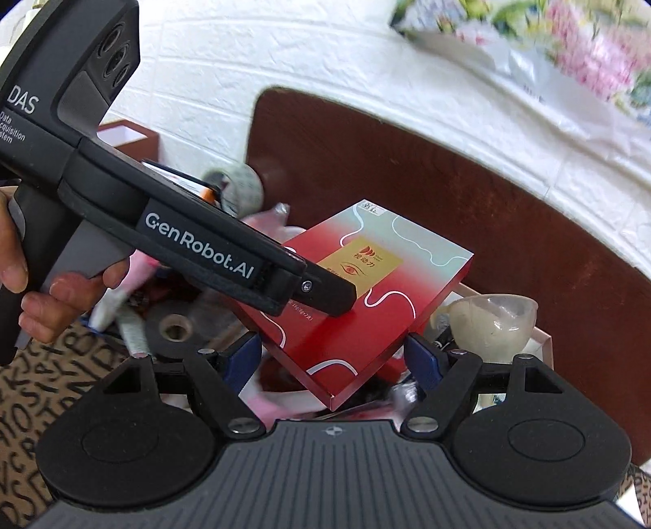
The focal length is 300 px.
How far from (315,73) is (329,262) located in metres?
0.277

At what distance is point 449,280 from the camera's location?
0.150 m

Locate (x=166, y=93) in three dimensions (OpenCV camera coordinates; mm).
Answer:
(-321, -325, 450)

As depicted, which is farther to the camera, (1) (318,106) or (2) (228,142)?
(2) (228,142)

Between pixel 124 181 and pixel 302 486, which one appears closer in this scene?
pixel 302 486

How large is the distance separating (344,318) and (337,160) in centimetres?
24.6

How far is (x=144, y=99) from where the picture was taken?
0.490 m

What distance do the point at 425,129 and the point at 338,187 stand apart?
120mm

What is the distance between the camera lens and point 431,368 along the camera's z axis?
3.94 inches

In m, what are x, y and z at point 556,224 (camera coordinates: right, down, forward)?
(0.216, -0.039, 0.237)

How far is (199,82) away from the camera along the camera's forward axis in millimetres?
403

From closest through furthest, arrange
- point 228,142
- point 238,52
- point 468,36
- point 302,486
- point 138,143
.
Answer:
1. point 302,486
2. point 468,36
3. point 238,52
4. point 228,142
5. point 138,143

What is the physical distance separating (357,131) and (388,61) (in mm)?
90

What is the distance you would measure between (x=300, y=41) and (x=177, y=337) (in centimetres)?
37.6

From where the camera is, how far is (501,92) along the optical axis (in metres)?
0.233

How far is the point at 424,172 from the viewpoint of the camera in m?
0.292

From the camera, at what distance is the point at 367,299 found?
0.468 ft

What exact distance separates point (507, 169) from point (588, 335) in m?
0.210

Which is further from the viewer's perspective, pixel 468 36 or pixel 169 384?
pixel 468 36

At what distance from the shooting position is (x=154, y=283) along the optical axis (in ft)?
1.003

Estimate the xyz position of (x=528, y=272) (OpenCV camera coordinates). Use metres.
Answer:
(0.201, 0.010, 0.270)

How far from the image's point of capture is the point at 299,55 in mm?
314

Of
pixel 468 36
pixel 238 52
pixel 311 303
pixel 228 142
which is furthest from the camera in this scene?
pixel 228 142
